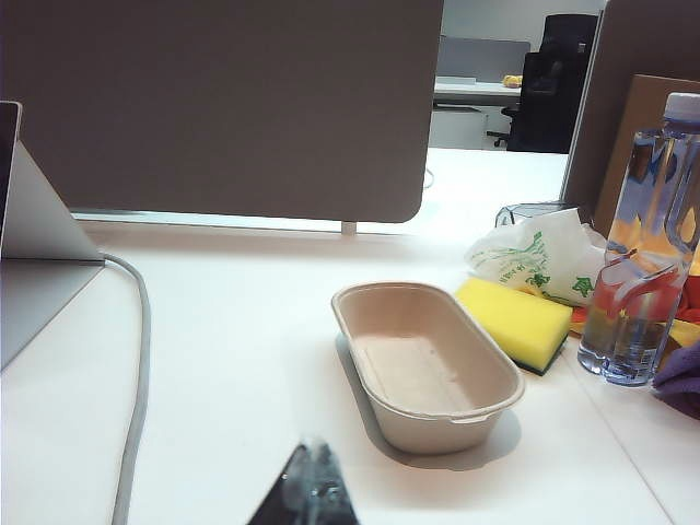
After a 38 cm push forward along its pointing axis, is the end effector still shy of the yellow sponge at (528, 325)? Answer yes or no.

No.

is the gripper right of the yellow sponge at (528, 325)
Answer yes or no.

No.

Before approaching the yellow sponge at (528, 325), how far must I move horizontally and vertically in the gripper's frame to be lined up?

15.2 cm right and 19.0 cm down.

